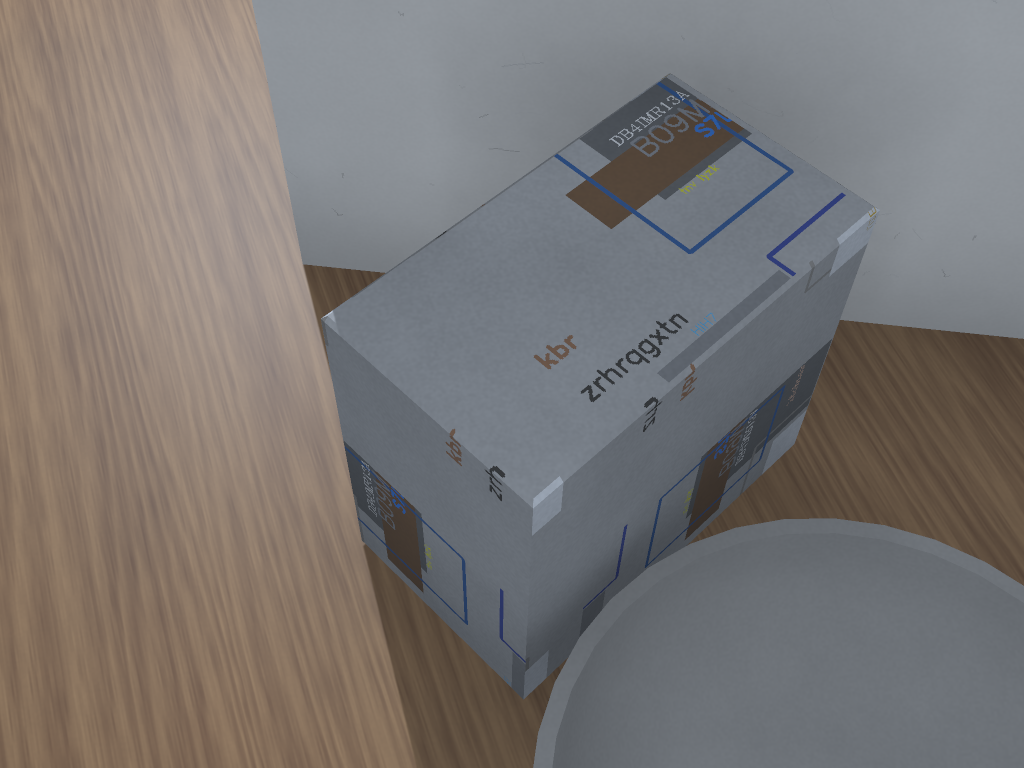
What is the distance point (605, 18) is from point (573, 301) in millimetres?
63

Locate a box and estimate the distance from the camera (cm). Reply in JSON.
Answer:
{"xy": [590, 368], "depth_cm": 18.7}

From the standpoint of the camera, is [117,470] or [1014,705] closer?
[1014,705]

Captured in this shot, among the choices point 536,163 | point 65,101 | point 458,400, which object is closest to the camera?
point 458,400

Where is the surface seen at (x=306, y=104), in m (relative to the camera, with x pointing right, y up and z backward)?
(-0.041, 0.056, -0.253)

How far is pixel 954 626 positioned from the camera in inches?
8.88

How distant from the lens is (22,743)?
0.750ft

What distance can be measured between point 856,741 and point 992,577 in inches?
1.52

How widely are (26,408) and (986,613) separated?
19.8 cm

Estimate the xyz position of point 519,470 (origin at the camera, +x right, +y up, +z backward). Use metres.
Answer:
(0.001, -0.012, -0.177)

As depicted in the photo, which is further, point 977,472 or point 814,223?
point 977,472

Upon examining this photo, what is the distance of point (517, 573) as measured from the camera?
195mm

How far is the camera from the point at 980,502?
0.260 m

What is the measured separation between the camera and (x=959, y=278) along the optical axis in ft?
0.888

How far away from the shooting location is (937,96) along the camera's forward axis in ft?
0.759

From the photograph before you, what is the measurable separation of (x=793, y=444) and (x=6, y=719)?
0.165 metres

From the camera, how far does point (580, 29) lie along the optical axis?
229mm

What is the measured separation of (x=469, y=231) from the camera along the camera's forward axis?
202mm
